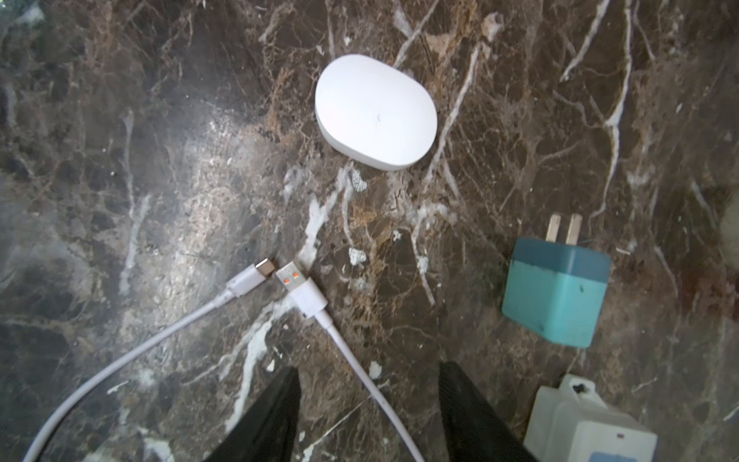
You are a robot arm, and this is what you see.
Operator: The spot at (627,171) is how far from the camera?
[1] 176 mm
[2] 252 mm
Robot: 1
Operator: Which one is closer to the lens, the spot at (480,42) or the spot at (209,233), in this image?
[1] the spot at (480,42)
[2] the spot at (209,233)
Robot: 2
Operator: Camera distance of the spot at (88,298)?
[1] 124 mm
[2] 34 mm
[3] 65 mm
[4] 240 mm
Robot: 1
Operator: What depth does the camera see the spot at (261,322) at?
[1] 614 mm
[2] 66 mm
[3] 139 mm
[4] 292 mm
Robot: 3
